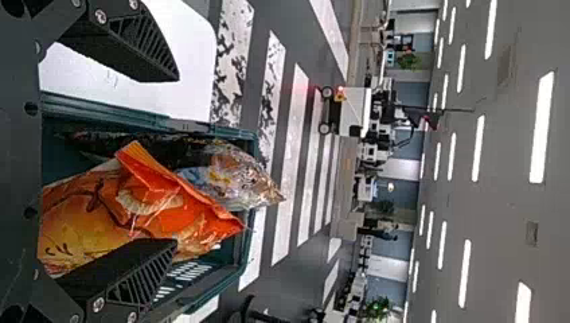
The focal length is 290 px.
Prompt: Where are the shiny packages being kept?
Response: They are in a dark green basket or crate.

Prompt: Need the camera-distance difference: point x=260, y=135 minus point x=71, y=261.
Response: The depth of point x=260, y=135 minus the depth of point x=71, y=261 comes out to 2.36 meters.

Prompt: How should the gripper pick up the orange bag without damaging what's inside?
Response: Pinch it gently by a loose edge of the wrapper, so the contents aren't crushed.

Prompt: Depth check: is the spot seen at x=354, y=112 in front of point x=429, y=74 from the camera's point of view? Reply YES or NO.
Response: YES

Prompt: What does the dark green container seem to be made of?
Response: It seems to be made of plastic.

